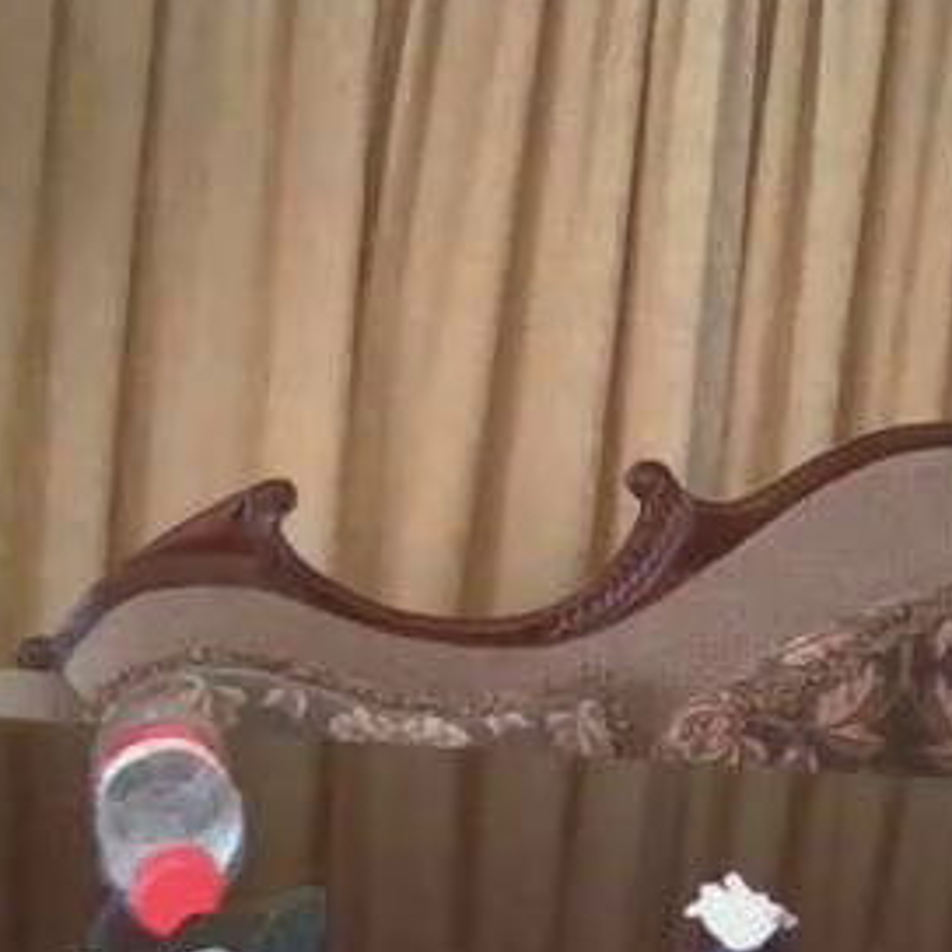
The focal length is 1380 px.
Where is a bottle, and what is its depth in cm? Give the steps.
Location: (169, 810)
Opposite edges: (96, 831), (246, 831)
Apparent size = 246 - 96 = 150 px
True size ≈ 6.1 cm
Distance from the camera = focal length * true size / apparent size = 1380 * 6.1 / 150 = 56.1 cm
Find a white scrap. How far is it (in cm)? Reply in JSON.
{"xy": [740, 915], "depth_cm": 60.4}
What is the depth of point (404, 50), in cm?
244.6
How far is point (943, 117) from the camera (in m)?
2.637
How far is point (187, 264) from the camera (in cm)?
244.7
